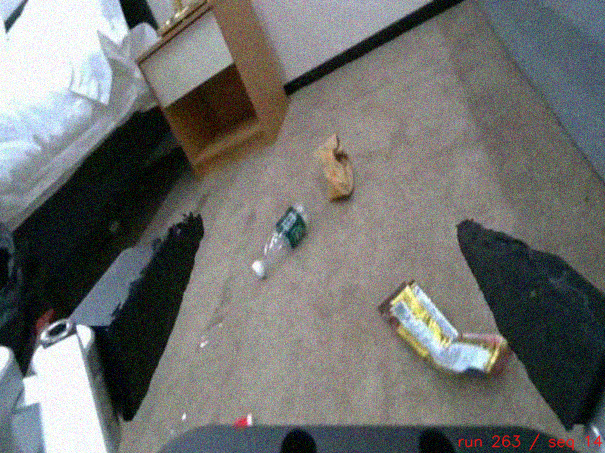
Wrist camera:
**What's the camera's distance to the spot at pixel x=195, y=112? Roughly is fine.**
1404 millimeters

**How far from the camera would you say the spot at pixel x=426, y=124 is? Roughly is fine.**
817 millimeters

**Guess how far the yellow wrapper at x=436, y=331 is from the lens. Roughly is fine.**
459 millimeters

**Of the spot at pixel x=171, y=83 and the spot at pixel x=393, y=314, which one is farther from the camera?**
the spot at pixel x=171, y=83

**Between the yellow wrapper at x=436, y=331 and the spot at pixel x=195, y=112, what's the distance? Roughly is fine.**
1280 millimeters

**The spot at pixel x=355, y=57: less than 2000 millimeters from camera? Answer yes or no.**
yes

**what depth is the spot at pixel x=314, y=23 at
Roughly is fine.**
1350 millimeters

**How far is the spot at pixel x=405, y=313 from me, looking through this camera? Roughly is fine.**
497 millimeters

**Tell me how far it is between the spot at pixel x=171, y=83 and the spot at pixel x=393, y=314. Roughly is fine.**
1078 millimeters

